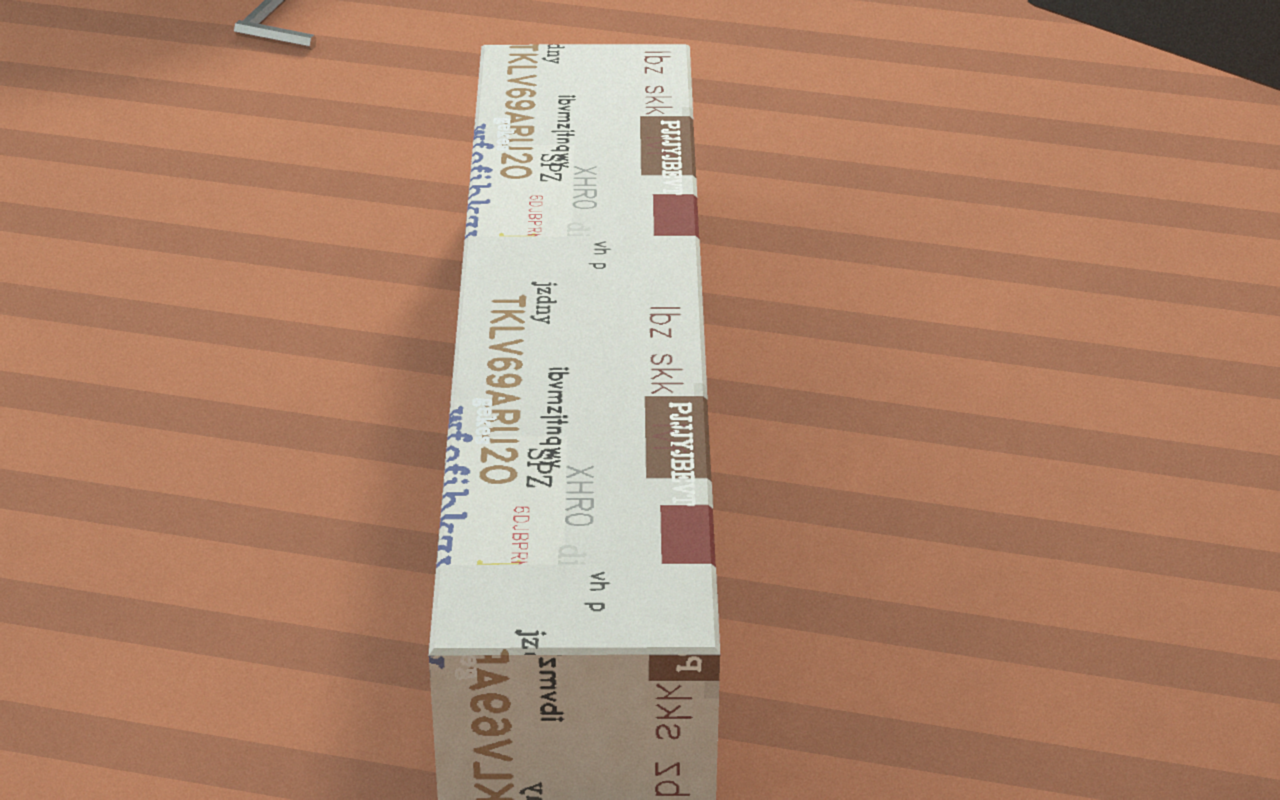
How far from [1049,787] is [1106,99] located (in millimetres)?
231

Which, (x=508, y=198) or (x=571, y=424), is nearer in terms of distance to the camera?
(x=571, y=424)

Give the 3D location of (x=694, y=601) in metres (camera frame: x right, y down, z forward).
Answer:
(0.009, 0.032, 0.395)

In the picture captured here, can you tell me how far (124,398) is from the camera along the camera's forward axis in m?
0.501

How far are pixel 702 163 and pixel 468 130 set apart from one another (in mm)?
56

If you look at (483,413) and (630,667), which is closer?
(630,667)

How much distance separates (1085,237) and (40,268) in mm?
226

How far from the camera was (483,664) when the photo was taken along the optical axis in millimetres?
388

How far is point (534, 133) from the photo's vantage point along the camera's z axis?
511 millimetres

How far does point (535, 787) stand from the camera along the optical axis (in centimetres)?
40.4

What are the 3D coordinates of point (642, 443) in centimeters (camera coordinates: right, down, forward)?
(0.0, 0.7, 42.8)

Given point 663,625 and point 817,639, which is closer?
point 663,625

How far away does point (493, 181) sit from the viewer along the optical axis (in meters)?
0.496

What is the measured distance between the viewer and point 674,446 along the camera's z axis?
16.83 inches

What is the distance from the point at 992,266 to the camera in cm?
54.0

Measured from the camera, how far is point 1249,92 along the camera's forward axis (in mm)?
600

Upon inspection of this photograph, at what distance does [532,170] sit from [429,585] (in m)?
0.092
